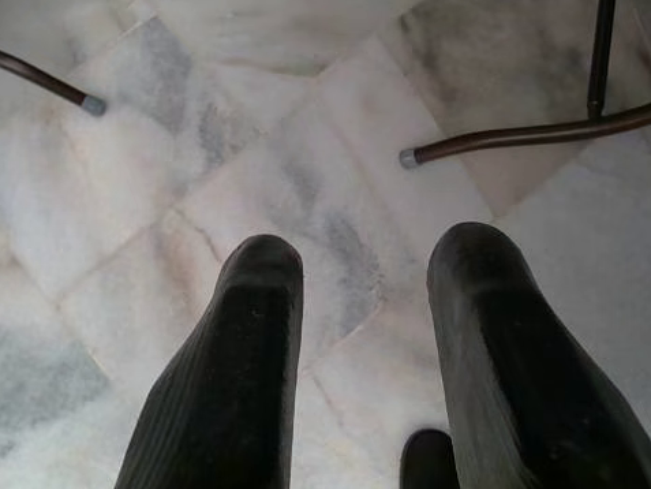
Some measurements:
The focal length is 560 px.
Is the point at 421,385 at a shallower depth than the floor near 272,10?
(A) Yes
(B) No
A
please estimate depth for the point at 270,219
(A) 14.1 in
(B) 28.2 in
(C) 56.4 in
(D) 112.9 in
B
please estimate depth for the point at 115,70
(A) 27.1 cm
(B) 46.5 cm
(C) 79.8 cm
C
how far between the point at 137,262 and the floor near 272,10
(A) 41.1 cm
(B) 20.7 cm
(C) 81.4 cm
A
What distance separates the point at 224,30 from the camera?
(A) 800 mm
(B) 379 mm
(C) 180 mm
A
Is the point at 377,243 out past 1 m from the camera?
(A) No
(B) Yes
A
